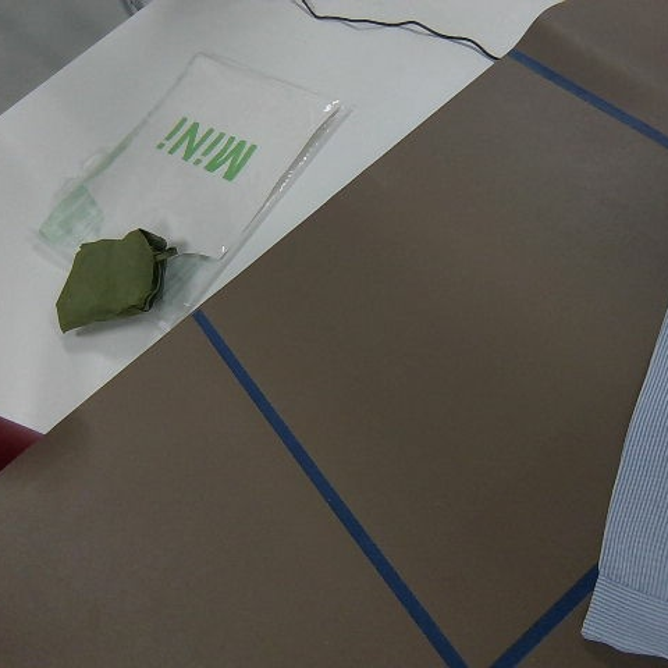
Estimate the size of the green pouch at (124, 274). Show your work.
True span: about 12.4 cm
Edge pixels: (61, 291), (165, 264)
Span in the image = sqrt((165 - 61)^2 + (291 - 264)^2) = 107 px
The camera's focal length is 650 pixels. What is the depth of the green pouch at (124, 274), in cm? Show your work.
Depth = focal length * true span / span in the image = 650 * 12.4 / 107 = 75.3 cm
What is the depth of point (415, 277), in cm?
55.4
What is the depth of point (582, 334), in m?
0.493
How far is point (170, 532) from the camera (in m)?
0.505
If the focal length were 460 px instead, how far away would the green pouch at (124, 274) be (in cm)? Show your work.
Depth = focal length * true span / span in the image = 460 * 12.4 / 107 = 53.3 cm
